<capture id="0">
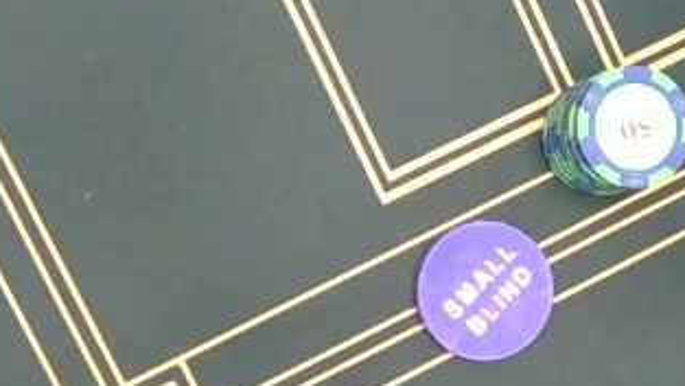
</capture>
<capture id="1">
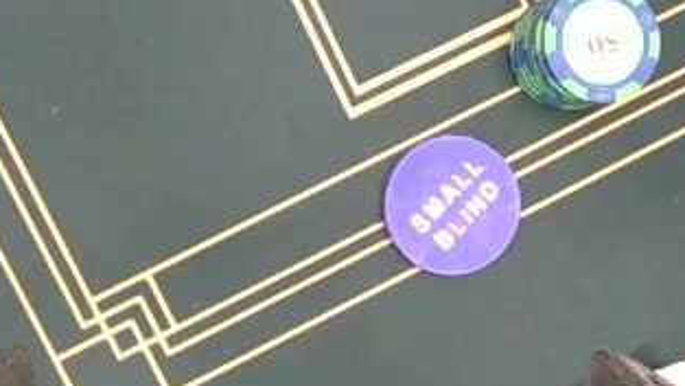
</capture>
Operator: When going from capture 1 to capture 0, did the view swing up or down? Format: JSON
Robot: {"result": "up"}
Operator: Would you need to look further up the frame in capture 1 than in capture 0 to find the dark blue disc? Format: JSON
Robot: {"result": "yes"}
